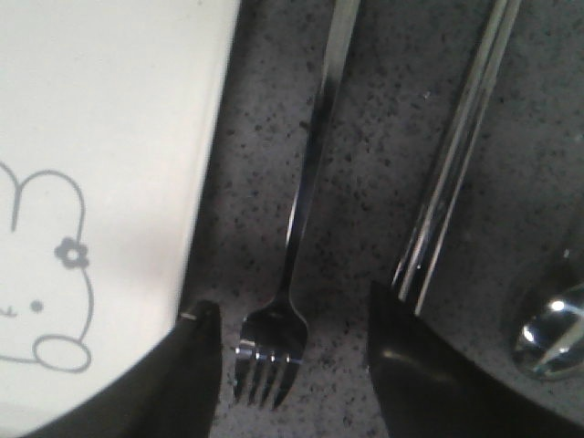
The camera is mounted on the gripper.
How far away from the viewer does the spot at pixel 297,130 sit? Reply in plain English.
Answer: The range from the camera to the spot at pixel 297,130 is 15.9 centimetres.
How far away from the viewer does the spot at pixel 474,45 sit? Reply in plain English.
Answer: The range from the camera to the spot at pixel 474,45 is 15.7 centimetres.
How far away from the viewer does the spot at pixel 507,323 sit? Reply in plain English.
Answer: The range from the camera to the spot at pixel 507,323 is 17.5 centimetres.
How far away from the viewer does the spot at pixel 129,289 sit? Reply in plain English.
Answer: The range from the camera to the spot at pixel 129,289 is 16.3 centimetres.
How far away from the viewer does the spot at pixel 476,349 sit? Reply in plain English.
Answer: The range from the camera to the spot at pixel 476,349 is 17.6 centimetres.
How far away from the viewer does the spot at pixel 286,121 sit? Reply in plain English.
Answer: The range from the camera to the spot at pixel 286,121 is 15.8 centimetres.
Between the spot at pixel 476,349 and the spot at pixel 474,45, what's the distance? Reply in plain English.
Answer: The spot at pixel 476,349 and the spot at pixel 474,45 are 11.4 centimetres apart.
How much distance lies between the spot at pixel 286,121 and the spot at pixel 507,323, point to point? Reply in plain English.
Answer: The distance of the spot at pixel 286,121 from the spot at pixel 507,323 is about 11.5 centimetres.
